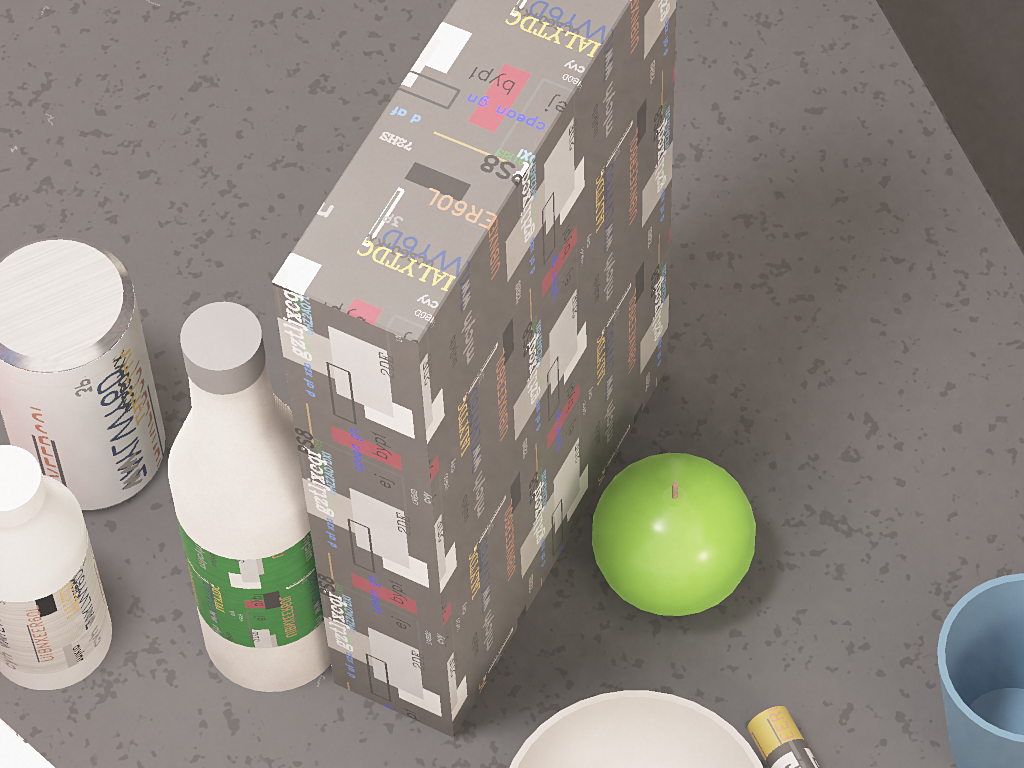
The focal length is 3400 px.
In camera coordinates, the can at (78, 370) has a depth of 1.38 m.
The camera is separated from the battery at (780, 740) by 1.39 m.
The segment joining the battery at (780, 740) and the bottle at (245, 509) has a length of 0.25 m.
